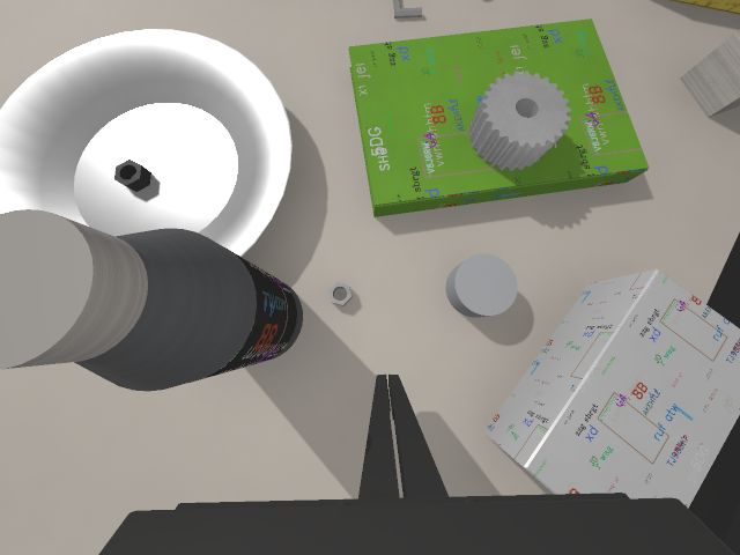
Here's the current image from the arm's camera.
which farther the cap located at column 481, row 286 vs the book located at column 443, row 98	the book
the nut located at column 333, row 290 camera range	167 mm
depth reading for the bottle located at column 135, row 303	60 mm
depth of the box located at column 627, row 393	121 mm
